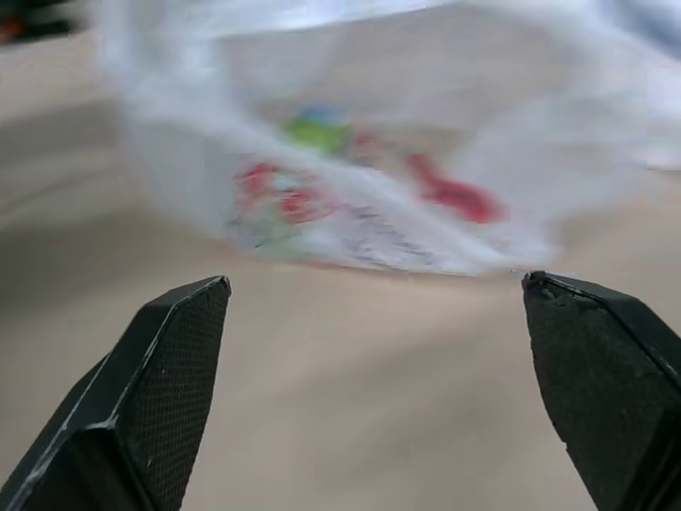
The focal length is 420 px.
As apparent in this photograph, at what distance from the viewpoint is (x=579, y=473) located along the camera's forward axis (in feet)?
0.243

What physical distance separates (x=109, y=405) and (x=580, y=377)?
7.8cm

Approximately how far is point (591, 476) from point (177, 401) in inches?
2.82

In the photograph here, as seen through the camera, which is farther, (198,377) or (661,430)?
(198,377)

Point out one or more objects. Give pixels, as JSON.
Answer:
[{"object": "printed bag", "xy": [362, 214]}]

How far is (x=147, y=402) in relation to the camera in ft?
0.201

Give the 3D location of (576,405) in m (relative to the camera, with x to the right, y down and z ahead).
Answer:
(0.044, 0.027, 0.076)

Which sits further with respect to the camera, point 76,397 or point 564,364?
point 564,364

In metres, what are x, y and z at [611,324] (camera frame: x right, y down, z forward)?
(0.046, 0.011, 0.069)

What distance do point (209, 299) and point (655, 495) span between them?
0.273 feet

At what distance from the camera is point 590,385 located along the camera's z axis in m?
0.073

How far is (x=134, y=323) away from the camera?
0.070 meters

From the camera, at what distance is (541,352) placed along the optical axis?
0.294ft

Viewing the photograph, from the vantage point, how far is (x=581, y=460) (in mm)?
74

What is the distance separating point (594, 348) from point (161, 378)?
7.3 cm

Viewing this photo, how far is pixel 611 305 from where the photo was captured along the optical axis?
0.233 feet

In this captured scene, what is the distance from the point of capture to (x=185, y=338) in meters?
0.075
